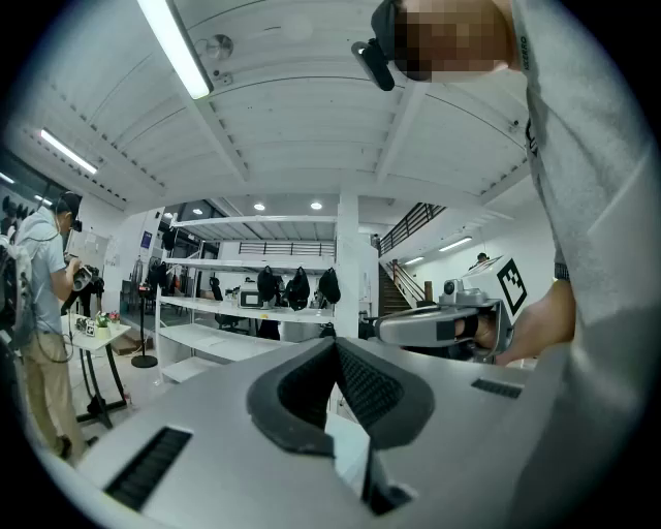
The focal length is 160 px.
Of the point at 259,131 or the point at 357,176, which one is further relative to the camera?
the point at 357,176

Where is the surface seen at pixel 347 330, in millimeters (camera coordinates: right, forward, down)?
(172, 1491, 678)

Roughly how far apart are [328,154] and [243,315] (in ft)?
6.592

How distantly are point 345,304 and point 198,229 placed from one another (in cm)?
192.8

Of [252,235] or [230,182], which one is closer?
[252,235]

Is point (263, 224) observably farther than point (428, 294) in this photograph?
No

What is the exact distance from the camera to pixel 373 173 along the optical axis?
199.5 cm

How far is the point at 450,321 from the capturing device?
0.385 feet

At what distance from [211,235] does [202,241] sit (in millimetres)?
317

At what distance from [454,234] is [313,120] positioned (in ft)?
15.030

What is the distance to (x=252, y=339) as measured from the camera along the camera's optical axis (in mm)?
1549

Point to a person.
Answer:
(41,311)

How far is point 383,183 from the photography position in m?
2.016

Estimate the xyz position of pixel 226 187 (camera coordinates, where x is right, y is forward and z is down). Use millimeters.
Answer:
(-1627, 2028, -1190)

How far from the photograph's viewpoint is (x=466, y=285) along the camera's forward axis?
0.165m

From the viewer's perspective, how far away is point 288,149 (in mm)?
1622

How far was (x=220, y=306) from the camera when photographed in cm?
123.2

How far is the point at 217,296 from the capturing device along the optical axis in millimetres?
2301
